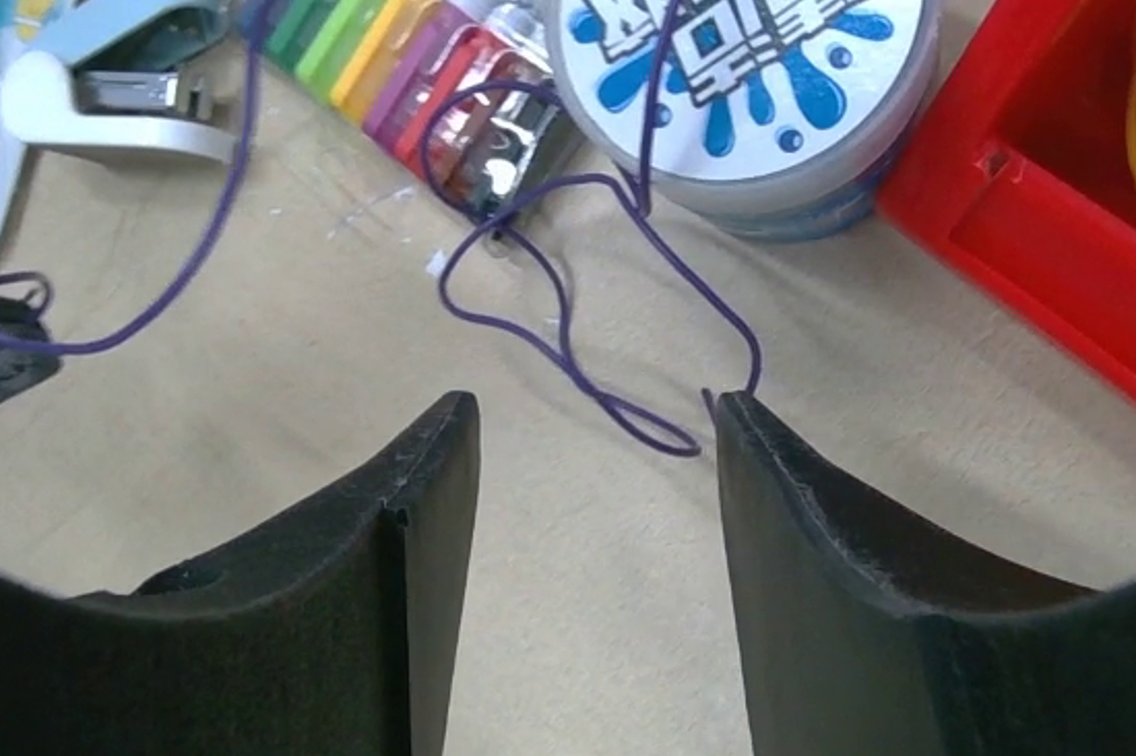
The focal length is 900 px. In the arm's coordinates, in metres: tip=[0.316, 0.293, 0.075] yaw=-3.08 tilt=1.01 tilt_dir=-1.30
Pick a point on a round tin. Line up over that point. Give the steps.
Round tin: pixel (798, 75)
Spot straight below the gripper: (686, 402)
Offset right in the picture ≈ 0.035 m
Offset up in the picture ≈ 0.051 m
Picture right, in the arm's axes = (cos(yaw), sin(yaw)) = (cos(-3.08), sin(-3.08)) = (-0.998, -0.062)
Picture up, in the arm's axes = (-sin(yaw), cos(yaw)) = (0.062, -0.998)
Move = offset right × picture right + offset up × picture up = 0.035 × (-0.998, -0.062) + 0.051 × (0.062, -0.998) = (-0.032, -0.053) m
Target = tip + move = (0.316, 0.293) + (-0.032, -0.053) = (0.284, 0.240) m
Distance to move = √((-0.032)² + (-0.053)²) = 0.062 m
Lined up before the move (within 0.02 m)? 0.062 ≥ 0.02, so no
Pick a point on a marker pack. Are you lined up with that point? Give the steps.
Marker pack: pixel (409, 23)
Spot straight below the gripper: (686, 402)
Offset right in the picture ≈ -0.063 m
Offset up in the picture ≈ 0.093 m
Picture right, in the arm's axes = (cos(yaw), sin(yaw)) = (cos(-3.08), sin(-3.08)) = (-0.998, -0.062)
Picture up, in the arm's axes = (-sin(yaw), cos(yaw)) = (0.062, -0.998)
Move = offset right × picture right + offset up × picture up = -0.063 × (-0.998, -0.062) + 0.093 × (0.062, -0.998) = (0.069, -0.089) m
Target = tip + move = (0.316, 0.293) + (0.069, -0.089) = (0.385, 0.204) m
Distance to move = √(0.069² + (-0.089)²) = 0.113 m
Lined up (within 0.02 m)? 0.113 ≥ 0.02, so no
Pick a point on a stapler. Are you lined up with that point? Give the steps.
Stapler: pixel (104, 96)
Spot straight below the gripper: (686, 402)
Offset right in the picture ≈ -0.155 m
Offset up in the picture ≈ 0.084 m
Picture right, in the arm's axes = (cos(yaw), sin(yaw)) = (cos(-3.08), sin(-3.08)) = (-0.998, -0.062)
Picture up, in the arm's axes = (-sin(yaw), cos(yaw)) = (0.062, -0.998)
Move = offset right × picture right + offset up × picture up = -0.155 × (-0.998, -0.062) + 0.084 × (0.062, -0.998) = (0.160, -0.074) m
Target = tip + move = (0.316, 0.293) + (0.160, -0.074) = (0.476, 0.219) m
Distance to move = √(0.160² + (-0.074)²) = 0.176 m
Lined up (within 0.02 m)? 0.176 ≥ 0.02, so no
